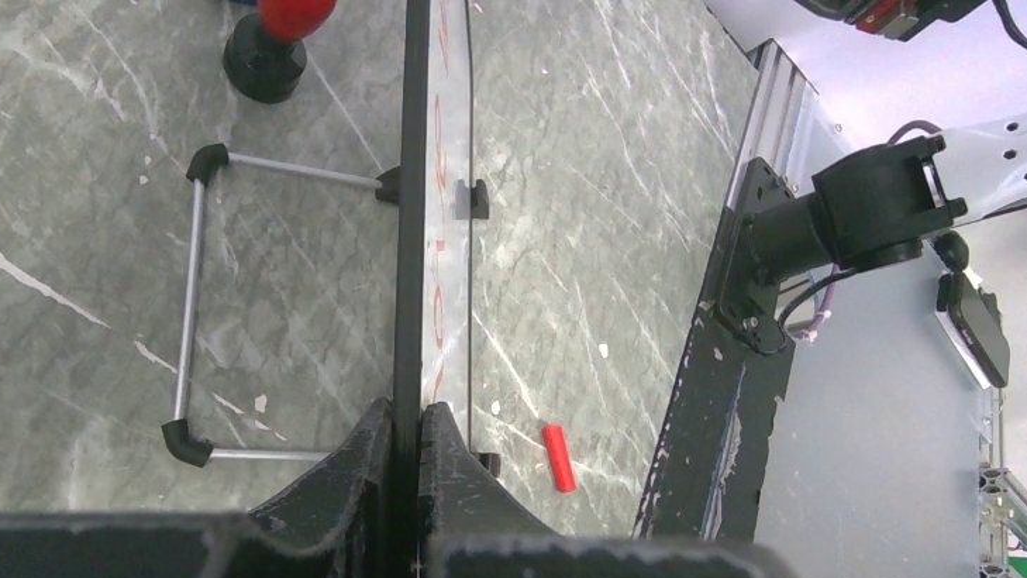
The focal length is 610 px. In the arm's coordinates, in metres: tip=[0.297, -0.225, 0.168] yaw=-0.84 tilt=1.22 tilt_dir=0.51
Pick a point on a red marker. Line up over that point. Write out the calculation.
Red marker: pixel (552, 433)
Where the gripper would land: (251, 458)
Gap right in the image ≈ 0.182 m
Gap up in the image ≈ 0.023 m
Image right, in the arm's axes = (cos(yaw), sin(yaw)) = (cos(-0.84), sin(-0.84)) = (0.667, -0.745)
Image up, in the arm's axes = (-sin(yaw), cos(yaw)) = (0.745, 0.667)
Move = gap right × image right + gap up × image up = 0.182 × (0.667, -0.745) + 0.023 × (0.745, 0.667) = (0.139, -0.120) m
Goal = tip + move = (0.297, -0.225) + (0.139, -0.120) = (0.436, -0.345) m
Distance to move = √(0.139² + (-0.120)²) = 0.184 m
Lined up already (within 0.02 m)? 0.184 ≥ 0.02, so no
